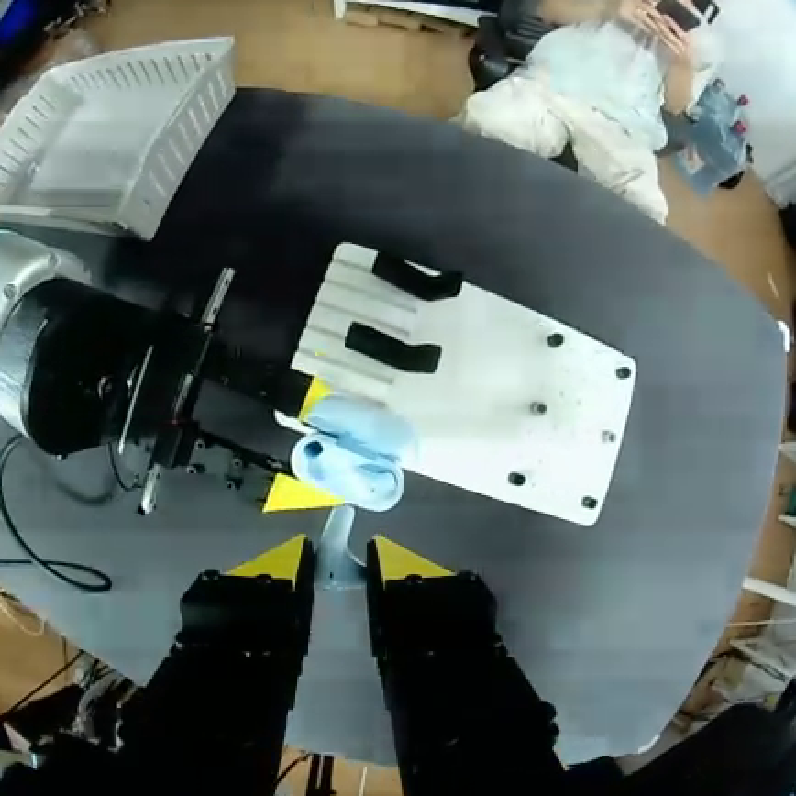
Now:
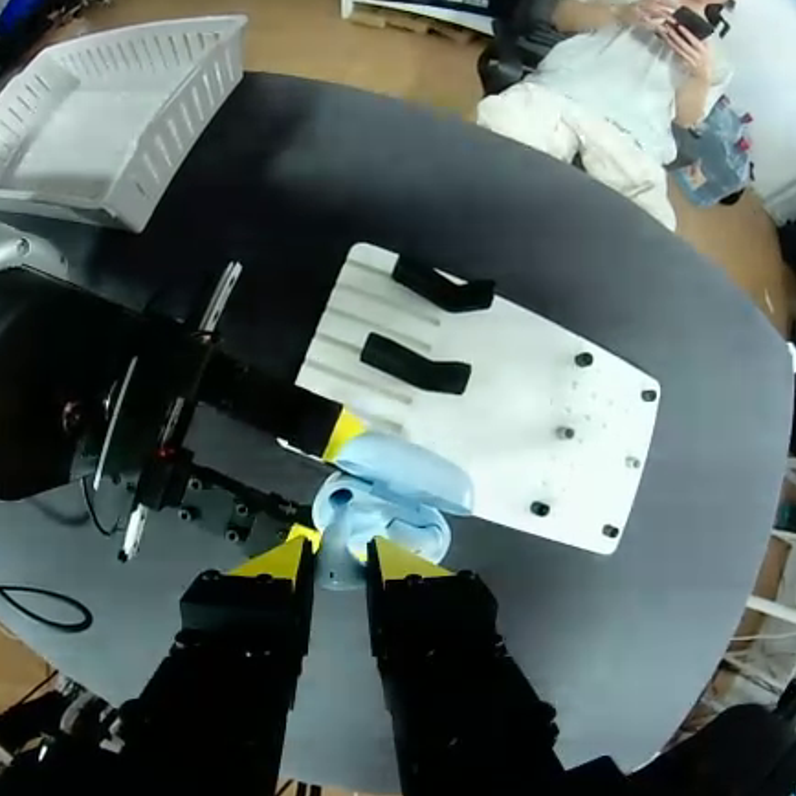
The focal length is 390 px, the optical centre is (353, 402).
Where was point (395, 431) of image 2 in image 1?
[377, 407]
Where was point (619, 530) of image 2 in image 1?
[598, 502]
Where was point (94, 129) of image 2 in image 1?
[101, 145]
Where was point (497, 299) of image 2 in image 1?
[468, 287]
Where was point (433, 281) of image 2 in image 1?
[407, 273]
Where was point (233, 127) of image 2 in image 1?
[229, 141]
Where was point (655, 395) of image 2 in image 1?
[630, 372]
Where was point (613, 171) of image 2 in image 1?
[602, 159]
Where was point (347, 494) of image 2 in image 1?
[318, 446]
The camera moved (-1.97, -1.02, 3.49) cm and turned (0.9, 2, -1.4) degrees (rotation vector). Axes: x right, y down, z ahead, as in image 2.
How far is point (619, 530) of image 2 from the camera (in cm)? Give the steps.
Same point in image 1: (598, 502)
Lens distortion: too large to triangulate
Depth ≈ 25.4 cm
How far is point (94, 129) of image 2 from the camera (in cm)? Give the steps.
Same point in image 1: (101, 145)
Lens distortion: too large to triangulate
Depth ≈ 28.5 cm
